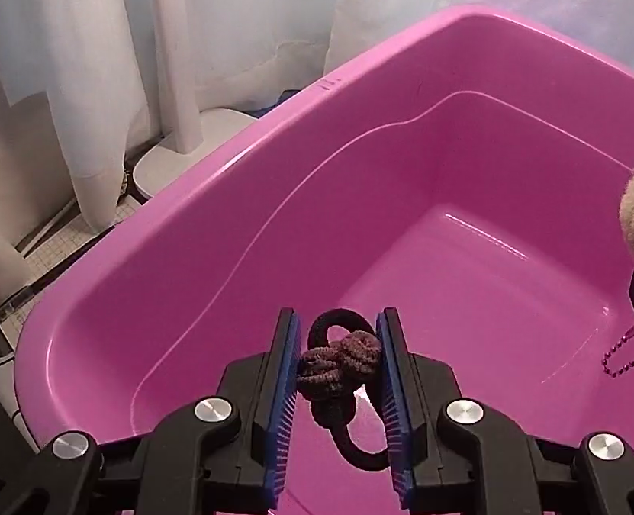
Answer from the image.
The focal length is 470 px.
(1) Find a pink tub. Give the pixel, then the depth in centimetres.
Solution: (186,243), 17.8 cm
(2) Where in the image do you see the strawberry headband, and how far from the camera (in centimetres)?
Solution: No strawberry headband in view.
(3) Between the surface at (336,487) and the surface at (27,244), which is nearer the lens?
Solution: surface at (336,487)
